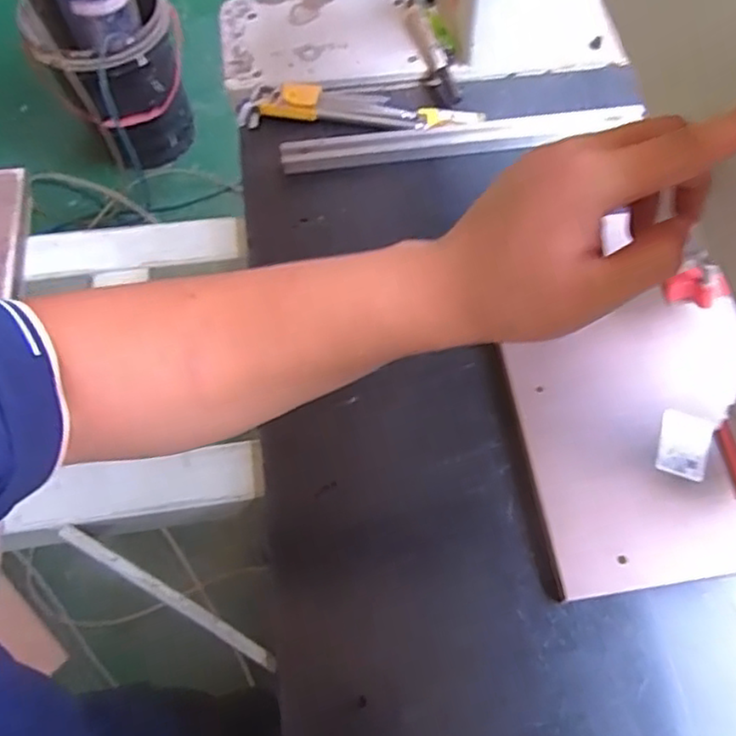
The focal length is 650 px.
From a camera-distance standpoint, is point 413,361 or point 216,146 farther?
point 216,146

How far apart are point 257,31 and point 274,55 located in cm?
4.9

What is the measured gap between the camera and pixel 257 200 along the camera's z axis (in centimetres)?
78.8

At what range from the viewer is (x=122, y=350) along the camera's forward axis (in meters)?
0.323

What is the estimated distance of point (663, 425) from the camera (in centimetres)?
57.5

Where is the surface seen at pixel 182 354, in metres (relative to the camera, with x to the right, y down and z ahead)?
(-0.090, -0.005, 0.325)

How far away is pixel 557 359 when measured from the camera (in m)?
0.608

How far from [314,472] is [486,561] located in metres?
0.177

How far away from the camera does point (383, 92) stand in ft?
2.631

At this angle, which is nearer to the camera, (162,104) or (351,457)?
(351,457)

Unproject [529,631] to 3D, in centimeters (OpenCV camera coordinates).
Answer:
(13.6, 22.0, 51.8)

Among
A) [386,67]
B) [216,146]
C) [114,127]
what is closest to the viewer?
[386,67]

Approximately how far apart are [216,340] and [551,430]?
0.366m

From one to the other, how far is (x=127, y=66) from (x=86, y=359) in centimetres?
146.0

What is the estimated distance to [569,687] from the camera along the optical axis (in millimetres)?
498

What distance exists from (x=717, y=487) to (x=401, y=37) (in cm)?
64.7

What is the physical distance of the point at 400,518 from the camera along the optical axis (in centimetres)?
58.5

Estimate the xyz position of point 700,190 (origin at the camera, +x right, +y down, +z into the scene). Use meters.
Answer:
(0.151, -0.079, 0.287)

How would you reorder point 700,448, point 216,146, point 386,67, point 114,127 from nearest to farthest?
point 700,448 < point 386,67 < point 114,127 < point 216,146

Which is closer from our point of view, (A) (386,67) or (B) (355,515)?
(B) (355,515)

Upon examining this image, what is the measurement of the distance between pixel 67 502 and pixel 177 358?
36.1cm

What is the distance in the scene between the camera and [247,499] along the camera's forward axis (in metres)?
0.610

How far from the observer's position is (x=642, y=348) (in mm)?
605
